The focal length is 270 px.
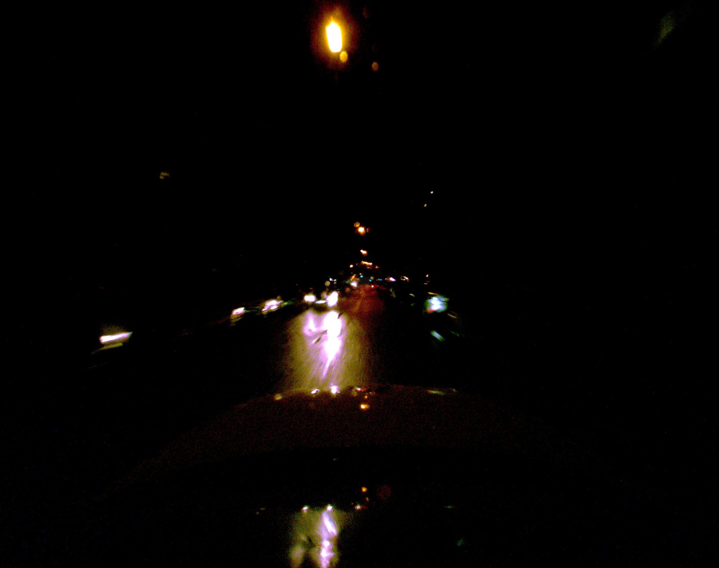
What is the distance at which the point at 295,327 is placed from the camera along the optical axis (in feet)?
31.0

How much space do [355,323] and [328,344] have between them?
3.73 metres

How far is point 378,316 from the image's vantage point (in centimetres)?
1236

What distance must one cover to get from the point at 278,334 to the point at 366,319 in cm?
436

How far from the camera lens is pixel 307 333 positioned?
7.99 metres

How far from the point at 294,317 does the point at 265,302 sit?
2177 mm

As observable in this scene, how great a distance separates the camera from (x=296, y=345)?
21.9ft

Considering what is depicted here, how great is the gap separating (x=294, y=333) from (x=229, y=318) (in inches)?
134

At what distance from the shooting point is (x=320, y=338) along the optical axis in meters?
7.50

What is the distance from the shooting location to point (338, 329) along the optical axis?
9.06 metres

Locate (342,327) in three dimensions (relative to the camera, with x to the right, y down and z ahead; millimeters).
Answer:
(-768, 1564, 9558)

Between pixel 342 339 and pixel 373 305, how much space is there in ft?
39.7

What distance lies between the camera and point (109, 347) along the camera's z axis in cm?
511

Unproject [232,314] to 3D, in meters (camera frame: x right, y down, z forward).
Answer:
(-5.09, 1.23, 10.32)

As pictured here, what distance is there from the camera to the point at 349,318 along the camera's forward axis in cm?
1192

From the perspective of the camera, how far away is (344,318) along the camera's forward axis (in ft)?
39.5

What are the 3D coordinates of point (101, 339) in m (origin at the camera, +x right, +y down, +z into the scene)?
(-4.92, 1.06, 5.02)
